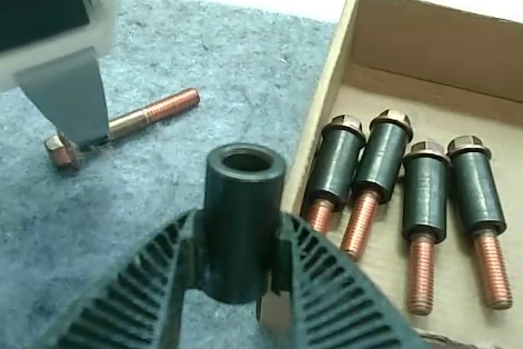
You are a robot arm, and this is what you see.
How wide should I open the fingers to get around the black sleeve at (244, 186)? Reply in plain English. Looks like 18 mm.
What distance is the cardboard box at (452, 40) from the camera at? Reply in plain English. Looks like 249 mm.
how long is the black sleeve at (244, 186) actually, not in the image
Reply in plain English. Probably 40 mm.
